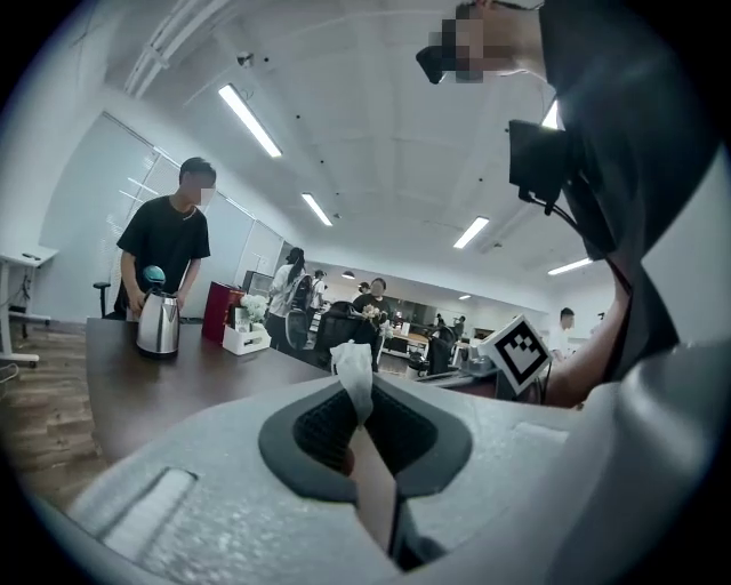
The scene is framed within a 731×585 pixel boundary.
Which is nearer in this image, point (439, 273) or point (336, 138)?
point (336, 138)

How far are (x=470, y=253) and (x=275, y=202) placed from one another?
5310 millimetres

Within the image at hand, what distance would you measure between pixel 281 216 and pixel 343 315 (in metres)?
3.68

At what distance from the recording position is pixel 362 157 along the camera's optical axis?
2.81 metres

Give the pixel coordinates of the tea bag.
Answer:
[354,370]

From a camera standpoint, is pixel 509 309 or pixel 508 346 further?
pixel 509 309

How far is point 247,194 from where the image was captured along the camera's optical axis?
284.8 centimetres

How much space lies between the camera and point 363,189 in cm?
372.7

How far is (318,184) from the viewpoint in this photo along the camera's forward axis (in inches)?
143.10

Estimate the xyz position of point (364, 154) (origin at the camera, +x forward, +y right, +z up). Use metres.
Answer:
(2.743, 0.082, 2.512)

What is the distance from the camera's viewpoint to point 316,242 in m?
5.36

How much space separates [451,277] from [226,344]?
16.252 feet

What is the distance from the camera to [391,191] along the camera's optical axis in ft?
11.66

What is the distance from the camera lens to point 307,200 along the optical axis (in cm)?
308.6

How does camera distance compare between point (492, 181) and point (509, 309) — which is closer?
point (492, 181)

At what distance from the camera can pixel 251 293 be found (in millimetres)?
2482

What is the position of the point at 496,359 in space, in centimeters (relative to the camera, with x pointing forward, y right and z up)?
(14.8, 14.4, -7.5)

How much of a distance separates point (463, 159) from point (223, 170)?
4071 mm
